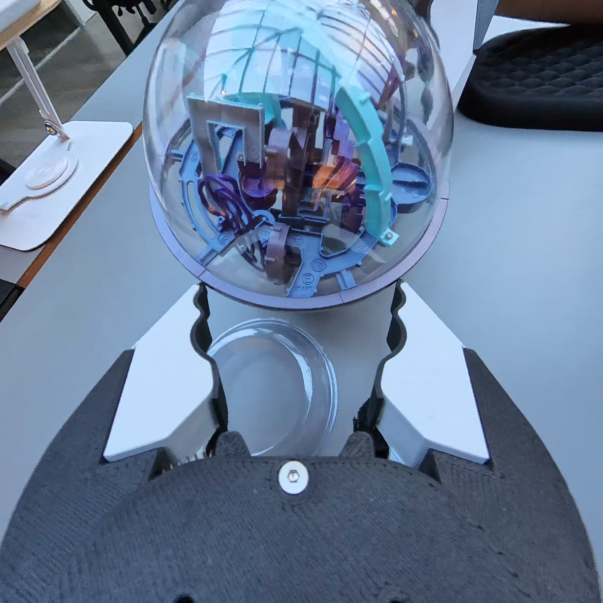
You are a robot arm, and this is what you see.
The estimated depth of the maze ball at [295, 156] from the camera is 97 mm.
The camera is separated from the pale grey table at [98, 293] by 253 mm.
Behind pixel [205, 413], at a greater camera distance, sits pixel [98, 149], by 286 mm.
